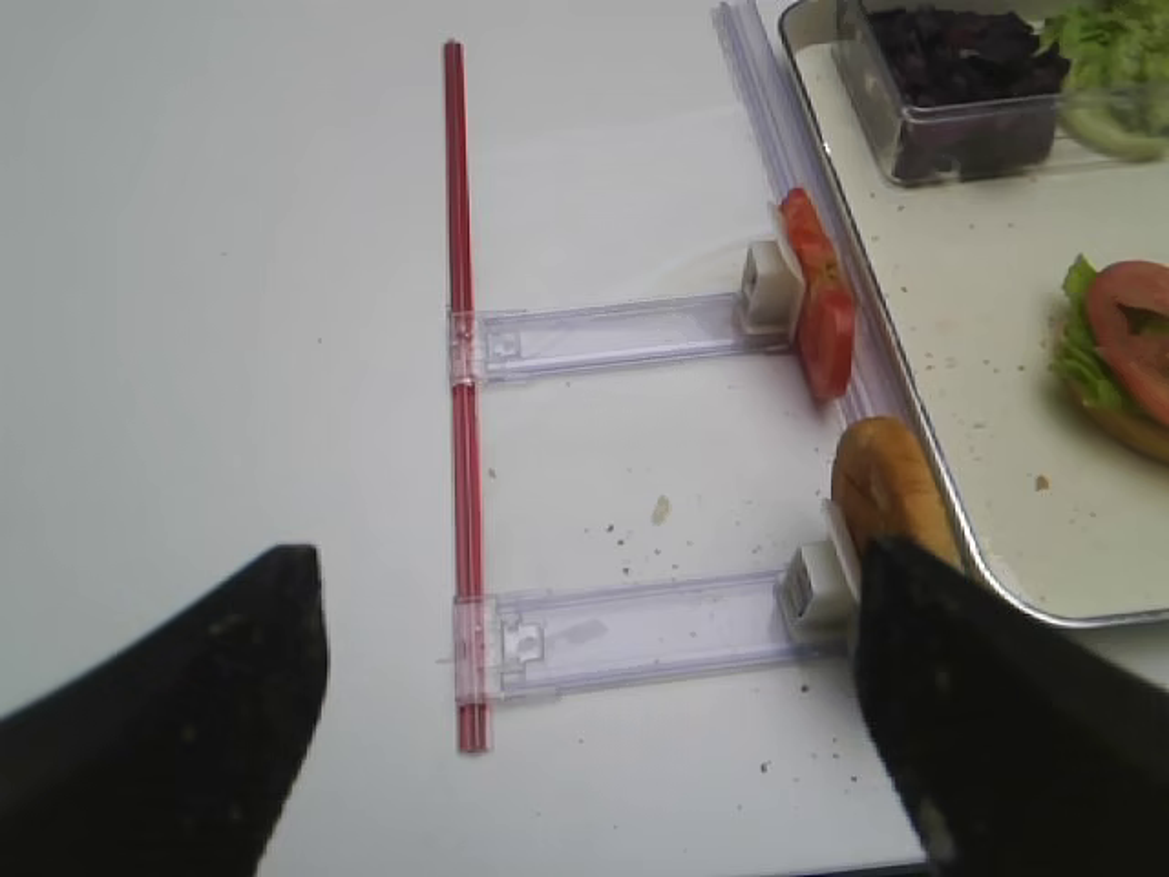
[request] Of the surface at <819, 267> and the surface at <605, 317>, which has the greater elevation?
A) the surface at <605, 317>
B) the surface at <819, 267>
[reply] B) the surface at <819, 267>
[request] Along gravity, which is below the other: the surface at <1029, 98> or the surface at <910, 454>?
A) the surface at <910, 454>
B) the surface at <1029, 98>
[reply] B) the surface at <1029, 98>
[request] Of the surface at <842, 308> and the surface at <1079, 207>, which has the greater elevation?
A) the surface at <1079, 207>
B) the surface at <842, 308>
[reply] B) the surface at <842, 308>
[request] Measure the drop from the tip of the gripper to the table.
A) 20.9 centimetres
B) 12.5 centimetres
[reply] A) 20.9 centimetres
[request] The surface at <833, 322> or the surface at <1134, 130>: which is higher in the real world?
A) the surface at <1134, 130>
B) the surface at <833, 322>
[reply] B) the surface at <833, 322>
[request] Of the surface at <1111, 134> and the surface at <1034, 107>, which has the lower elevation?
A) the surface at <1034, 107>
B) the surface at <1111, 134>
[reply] B) the surface at <1111, 134>
